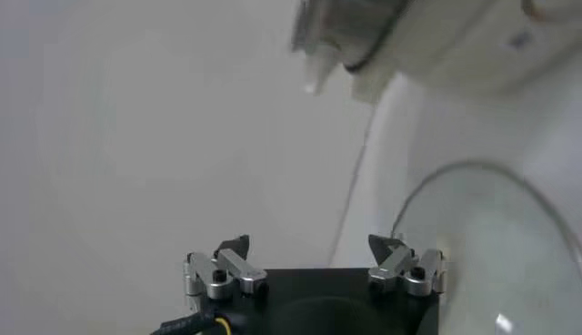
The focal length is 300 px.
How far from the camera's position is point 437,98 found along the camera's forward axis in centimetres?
41.0

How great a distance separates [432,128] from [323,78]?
0.215 m

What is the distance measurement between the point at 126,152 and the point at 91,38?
0.750 ft

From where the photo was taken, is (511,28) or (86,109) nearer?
(511,28)

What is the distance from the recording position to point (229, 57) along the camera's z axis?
61.0 centimetres

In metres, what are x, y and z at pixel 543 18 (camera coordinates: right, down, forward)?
(0.171, -0.104, 0.202)

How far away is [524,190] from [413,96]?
0.267m

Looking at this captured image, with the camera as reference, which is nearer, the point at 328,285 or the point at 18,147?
the point at 328,285

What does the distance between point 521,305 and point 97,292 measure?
0.802 metres

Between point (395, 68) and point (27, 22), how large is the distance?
0.691 metres

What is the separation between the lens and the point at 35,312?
0.694m

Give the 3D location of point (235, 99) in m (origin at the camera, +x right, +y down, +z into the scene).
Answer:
(-0.117, -0.152, 0.628)

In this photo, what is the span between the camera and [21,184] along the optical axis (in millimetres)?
629

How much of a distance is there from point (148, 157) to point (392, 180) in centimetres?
49.5

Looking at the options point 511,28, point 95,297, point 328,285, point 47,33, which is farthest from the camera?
point 95,297

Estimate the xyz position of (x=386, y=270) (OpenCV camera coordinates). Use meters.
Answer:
(0.051, 0.053, 0.160)

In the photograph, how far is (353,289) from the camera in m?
0.155

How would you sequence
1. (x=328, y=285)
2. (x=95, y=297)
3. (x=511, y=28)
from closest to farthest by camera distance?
1. (x=328, y=285)
2. (x=511, y=28)
3. (x=95, y=297)

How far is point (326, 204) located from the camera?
2.278 feet

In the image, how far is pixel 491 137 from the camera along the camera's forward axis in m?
0.299

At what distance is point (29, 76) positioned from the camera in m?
0.587

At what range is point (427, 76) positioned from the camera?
284 millimetres
